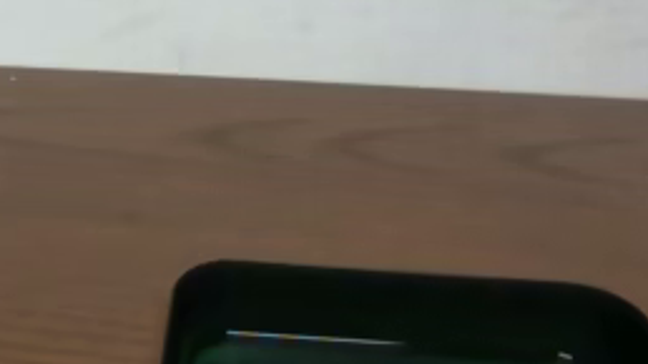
Give me the range from the camera to the point at (543,176). (Unit: millimetres)
Answer: 511
Give me the range from the camera to the point at (81,99). (Unit: millimetres)
Answer: 551
Give me the range from the camera to the point at (596,182). (Unit: millimetres)
Answer: 511
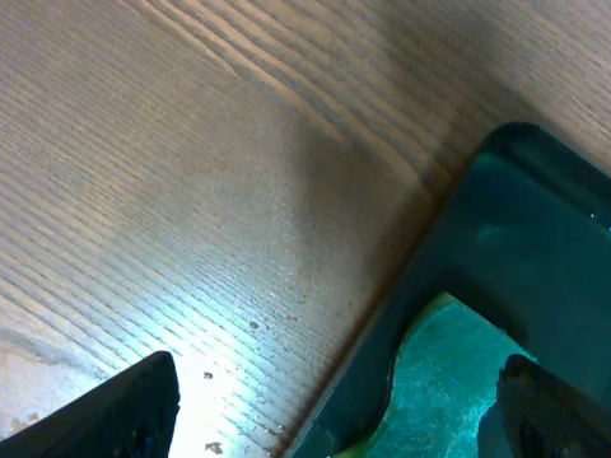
Give me the range from the camera to the point at (32,281). (Unit: millimetres)
Answer: 241
Give me the range from the camera to the point at (19,378). (Unit: millimetres)
Answer: 240
Give me the range from the camera to the point at (313,428). (Unit: millimetres)
Answer: 238
